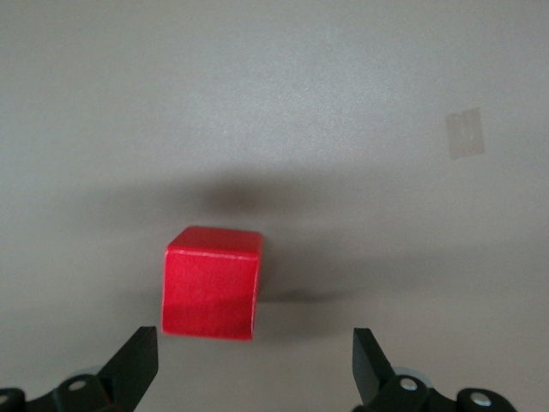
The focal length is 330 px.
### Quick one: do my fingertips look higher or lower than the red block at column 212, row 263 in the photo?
Lower.

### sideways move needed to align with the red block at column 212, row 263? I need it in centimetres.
Left by 2.4 centimetres.

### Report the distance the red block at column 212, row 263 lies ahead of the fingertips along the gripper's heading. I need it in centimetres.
1.4 centimetres.

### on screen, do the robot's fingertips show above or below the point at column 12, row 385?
Above.

